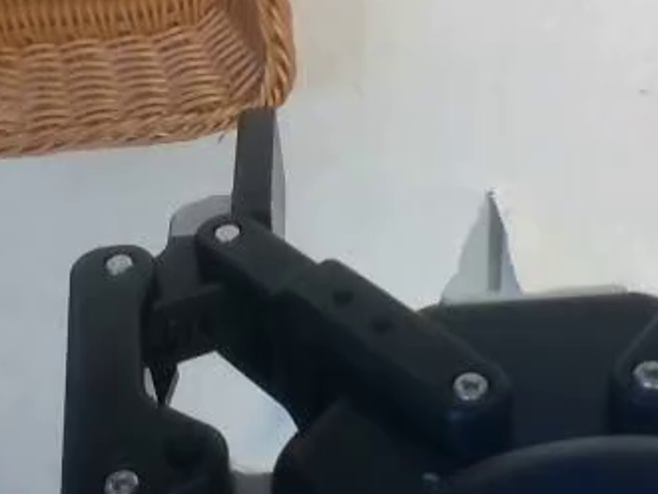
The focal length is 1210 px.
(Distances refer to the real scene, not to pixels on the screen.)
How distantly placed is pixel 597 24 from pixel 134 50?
0.767 ft

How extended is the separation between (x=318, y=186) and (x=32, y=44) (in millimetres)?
177

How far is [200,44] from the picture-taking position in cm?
59.8

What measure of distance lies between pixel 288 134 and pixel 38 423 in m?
0.308

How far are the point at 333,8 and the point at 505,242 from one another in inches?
7.29

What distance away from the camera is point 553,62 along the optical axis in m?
0.638

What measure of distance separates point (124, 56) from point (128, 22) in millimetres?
17

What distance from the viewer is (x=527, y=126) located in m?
0.666

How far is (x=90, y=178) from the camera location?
688 mm

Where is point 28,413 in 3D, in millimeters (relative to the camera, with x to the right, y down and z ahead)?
(-205, 114, 831)

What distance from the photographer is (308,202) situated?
0.702 metres

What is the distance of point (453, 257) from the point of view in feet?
2.407

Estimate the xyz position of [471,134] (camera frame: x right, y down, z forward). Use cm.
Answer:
(7.9, -6.2, 66.9)

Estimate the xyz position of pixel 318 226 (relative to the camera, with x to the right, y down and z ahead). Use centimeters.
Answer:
(-0.6, -1.2, 71.6)

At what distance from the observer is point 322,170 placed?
27.01 inches

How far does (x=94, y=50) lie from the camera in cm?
60.4

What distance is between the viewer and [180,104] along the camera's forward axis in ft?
1.932

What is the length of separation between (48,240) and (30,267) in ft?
0.088
